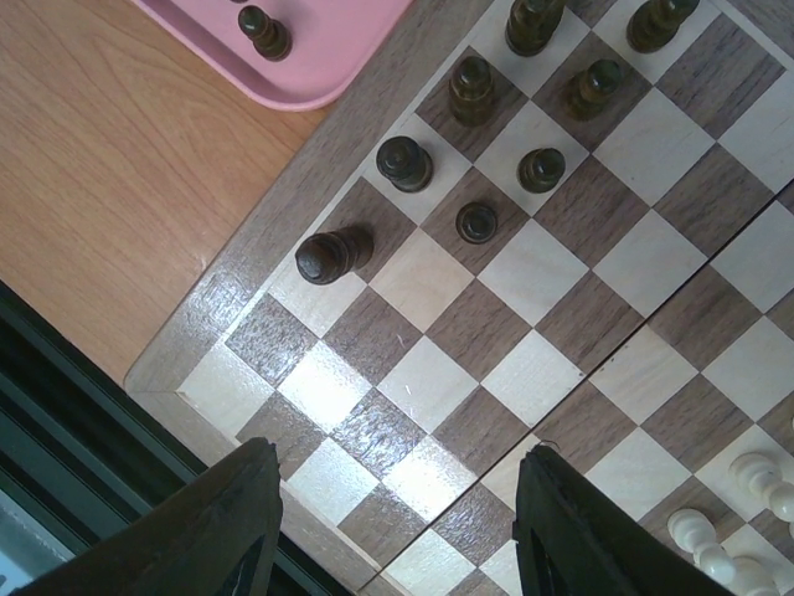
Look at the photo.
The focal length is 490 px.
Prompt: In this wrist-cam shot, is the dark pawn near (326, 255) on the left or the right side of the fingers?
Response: Left, judging by the image.

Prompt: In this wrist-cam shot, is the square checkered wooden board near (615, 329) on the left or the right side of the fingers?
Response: Right, judging by the image.

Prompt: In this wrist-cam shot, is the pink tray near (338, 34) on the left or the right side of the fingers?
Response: Left, judging by the image.

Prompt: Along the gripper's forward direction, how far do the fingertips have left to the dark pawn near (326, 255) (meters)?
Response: About 0.064m along the axis.

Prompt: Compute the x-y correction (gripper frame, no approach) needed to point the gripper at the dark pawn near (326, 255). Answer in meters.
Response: Go 0.023m left and 0.020m up.

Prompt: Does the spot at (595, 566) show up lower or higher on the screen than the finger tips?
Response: The spot at (595, 566) is lower in the photo.

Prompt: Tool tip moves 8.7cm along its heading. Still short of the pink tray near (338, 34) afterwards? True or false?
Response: true

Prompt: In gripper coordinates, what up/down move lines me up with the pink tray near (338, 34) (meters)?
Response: It's 0.083m up.

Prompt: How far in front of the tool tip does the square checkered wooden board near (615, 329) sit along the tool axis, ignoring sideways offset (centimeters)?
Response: 9.1cm.

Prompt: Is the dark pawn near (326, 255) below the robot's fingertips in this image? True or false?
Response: False.

